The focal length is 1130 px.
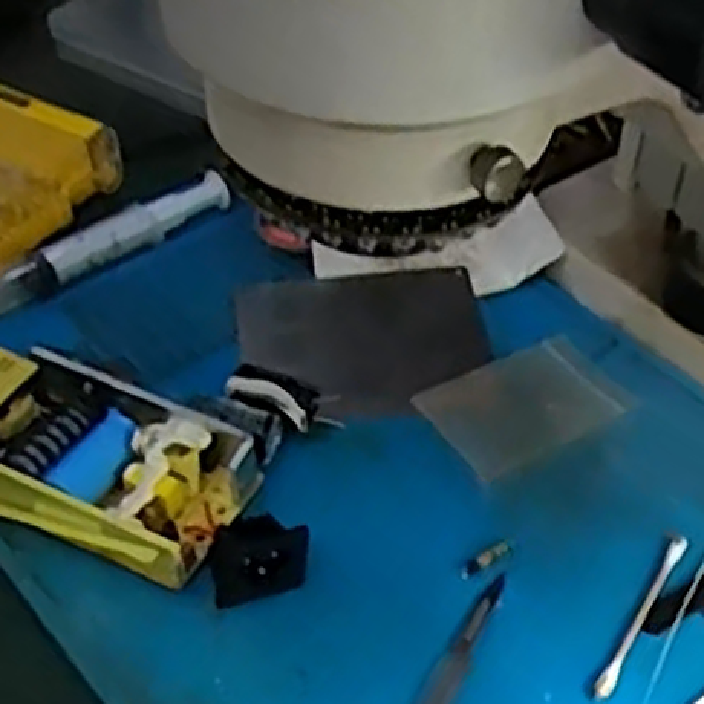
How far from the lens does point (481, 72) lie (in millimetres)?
240

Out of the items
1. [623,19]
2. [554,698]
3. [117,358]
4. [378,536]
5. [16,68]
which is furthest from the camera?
[16,68]

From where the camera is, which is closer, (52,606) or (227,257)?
(52,606)

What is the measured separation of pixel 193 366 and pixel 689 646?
20.5 cm

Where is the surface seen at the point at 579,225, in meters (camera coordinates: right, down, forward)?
(0.097, -0.053, 0.485)

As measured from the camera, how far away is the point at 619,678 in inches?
13.61

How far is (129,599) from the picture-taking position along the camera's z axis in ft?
1.207

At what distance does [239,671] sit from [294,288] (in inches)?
7.12

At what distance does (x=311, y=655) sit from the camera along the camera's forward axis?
14.01 inches

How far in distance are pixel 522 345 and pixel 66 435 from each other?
179mm

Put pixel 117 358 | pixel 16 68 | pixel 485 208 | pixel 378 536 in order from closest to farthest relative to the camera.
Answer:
pixel 485 208 < pixel 378 536 < pixel 117 358 < pixel 16 68

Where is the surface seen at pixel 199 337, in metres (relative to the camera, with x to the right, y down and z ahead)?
(-0.059, -0.005, 0.445)

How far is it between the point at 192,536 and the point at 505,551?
106mm

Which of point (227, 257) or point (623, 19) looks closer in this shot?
point (623, 19)

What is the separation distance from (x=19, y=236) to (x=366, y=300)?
14.4cm

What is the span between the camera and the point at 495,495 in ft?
1.314

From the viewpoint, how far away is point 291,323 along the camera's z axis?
464mm

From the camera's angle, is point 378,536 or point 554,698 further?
point 378,536

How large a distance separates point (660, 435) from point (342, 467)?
11.7 centimetres

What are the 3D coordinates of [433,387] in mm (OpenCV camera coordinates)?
(32, 14, 439)

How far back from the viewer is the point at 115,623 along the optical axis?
0.359 m

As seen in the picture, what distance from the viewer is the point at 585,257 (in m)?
0.472

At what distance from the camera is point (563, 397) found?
0.432 meters
